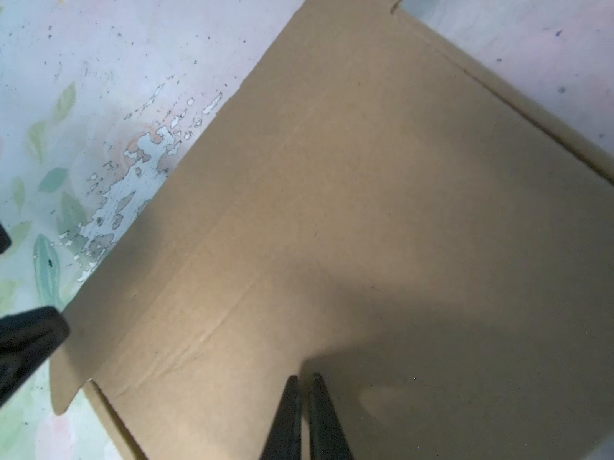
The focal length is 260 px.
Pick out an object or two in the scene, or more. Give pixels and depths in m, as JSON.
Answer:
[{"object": "broad panel", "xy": [365, 199], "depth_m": 0.098}]

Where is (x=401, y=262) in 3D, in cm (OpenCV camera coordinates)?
(3.4, 1.1, 9.4)

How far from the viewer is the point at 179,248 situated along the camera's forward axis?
113mm

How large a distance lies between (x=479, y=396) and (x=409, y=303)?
1.40 inches

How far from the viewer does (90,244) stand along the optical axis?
17.4cm

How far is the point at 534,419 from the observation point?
8.3cm

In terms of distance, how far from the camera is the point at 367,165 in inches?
3.91

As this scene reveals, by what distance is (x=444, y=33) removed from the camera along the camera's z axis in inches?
5.64

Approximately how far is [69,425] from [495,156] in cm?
27.4

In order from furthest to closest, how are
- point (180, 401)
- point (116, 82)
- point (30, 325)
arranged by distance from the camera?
1. point (116, 82)
2. point (180, 401)
3. point (30, 325)

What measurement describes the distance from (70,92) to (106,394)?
7.82 inches

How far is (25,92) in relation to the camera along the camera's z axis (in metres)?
0.20

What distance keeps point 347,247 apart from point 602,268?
80mm

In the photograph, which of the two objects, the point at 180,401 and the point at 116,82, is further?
the point at 116,82

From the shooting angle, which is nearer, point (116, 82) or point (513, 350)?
point (513, 350)

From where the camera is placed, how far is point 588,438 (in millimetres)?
80

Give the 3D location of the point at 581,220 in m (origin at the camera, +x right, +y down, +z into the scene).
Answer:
(0.089, -0.003, 0.086)

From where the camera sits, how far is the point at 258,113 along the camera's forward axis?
114 mm
